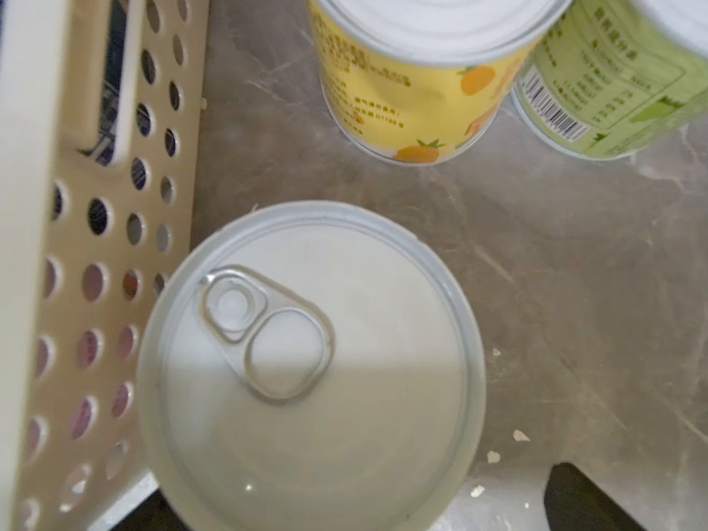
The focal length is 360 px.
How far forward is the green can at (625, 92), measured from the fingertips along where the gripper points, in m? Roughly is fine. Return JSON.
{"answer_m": 0.06}

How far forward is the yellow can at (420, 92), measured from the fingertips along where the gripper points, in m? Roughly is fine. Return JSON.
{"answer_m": 0.05}

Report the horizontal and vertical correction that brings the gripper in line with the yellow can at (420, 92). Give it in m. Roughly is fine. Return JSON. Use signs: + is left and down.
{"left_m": -0.01, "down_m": -0.09}

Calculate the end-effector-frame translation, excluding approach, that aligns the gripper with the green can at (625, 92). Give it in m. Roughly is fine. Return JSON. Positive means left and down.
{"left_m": -0.08, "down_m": -0.09}

